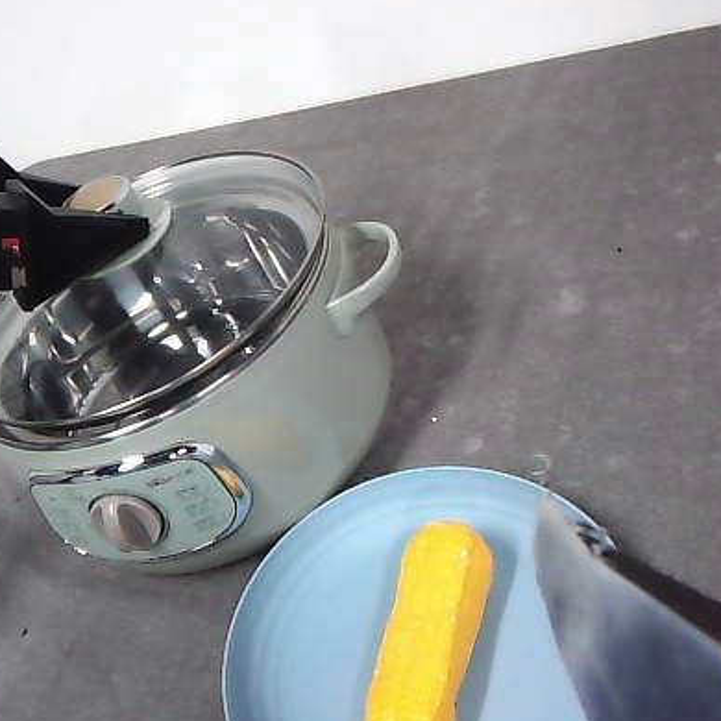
Input: how far from the knob near 130,524 are the gripper tips right now
I need it in millimetres. Digits only.
Output: 313
Input: Along the approach vector, what's the offset from the TCP to the corn near 446,572? I need it in millimetres. Digits only.
Output: 216
Input: lateral offset of the corn near 446,572 from the gripper fingers? I need it in millimetres.
Output: right by 91
